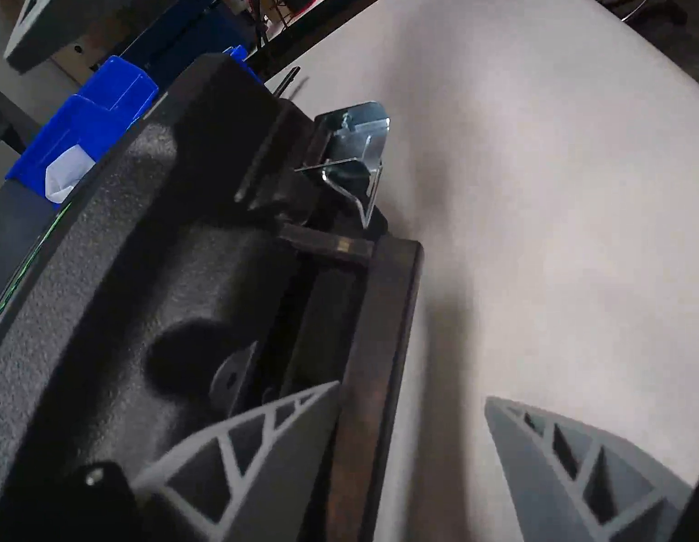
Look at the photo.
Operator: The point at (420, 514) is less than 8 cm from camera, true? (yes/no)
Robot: No.
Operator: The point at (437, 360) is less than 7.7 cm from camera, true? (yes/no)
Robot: No.
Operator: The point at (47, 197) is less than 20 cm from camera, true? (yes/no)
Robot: No.
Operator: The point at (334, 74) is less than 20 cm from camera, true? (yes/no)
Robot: No.
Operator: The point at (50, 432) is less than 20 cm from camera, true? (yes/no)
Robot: Yes.
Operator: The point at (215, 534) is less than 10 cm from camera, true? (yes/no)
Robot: Yes.
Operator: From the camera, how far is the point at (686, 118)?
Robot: 16.2 cm.
